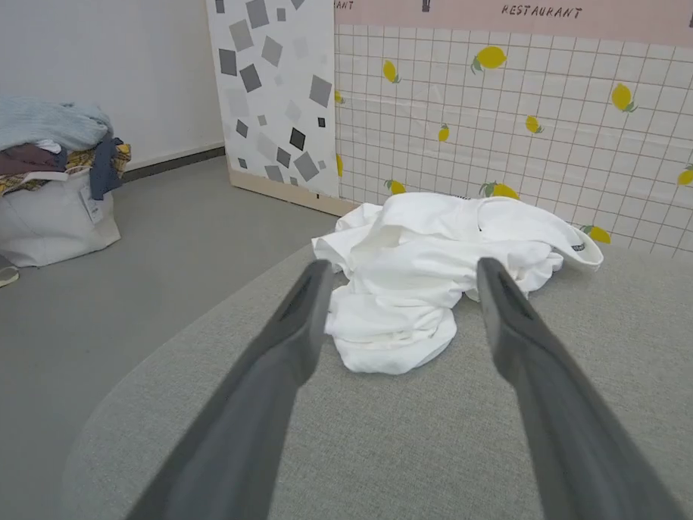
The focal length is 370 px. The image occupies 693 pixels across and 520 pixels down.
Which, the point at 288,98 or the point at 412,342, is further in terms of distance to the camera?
the point at 288,98

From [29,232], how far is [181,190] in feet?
2.096

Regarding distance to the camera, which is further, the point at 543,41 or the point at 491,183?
the point at 491,183

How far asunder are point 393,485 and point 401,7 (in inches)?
42.20

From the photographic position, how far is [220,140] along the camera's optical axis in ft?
6.424

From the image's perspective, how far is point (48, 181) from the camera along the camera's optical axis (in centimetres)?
103.3

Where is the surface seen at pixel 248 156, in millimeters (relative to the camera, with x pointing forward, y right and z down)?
(1495, -386, -412)

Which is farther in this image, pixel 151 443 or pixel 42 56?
pixel 42 56

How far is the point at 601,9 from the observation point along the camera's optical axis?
0.699 m

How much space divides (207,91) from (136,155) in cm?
44.5

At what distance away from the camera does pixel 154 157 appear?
174.7 centimetres

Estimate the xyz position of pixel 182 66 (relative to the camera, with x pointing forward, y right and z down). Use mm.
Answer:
(1671, -725, -858)

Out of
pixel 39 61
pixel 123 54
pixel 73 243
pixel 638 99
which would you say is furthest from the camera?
pixel 123 54

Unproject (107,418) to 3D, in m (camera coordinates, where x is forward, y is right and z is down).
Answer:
(0.308, -0.184, 0.123)

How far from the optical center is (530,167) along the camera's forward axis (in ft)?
3.035

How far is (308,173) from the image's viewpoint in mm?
1367

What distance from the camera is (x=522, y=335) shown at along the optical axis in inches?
3.14

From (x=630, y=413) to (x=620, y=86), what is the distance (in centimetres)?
82.1

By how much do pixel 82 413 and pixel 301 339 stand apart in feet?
2.760

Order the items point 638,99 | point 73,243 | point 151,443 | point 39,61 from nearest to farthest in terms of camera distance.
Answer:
point 151,443
point 638,99
point 73,243
point 39,61

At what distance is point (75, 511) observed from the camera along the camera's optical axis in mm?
257

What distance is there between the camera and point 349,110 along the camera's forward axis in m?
1.152

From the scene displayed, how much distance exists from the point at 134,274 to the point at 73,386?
396mm
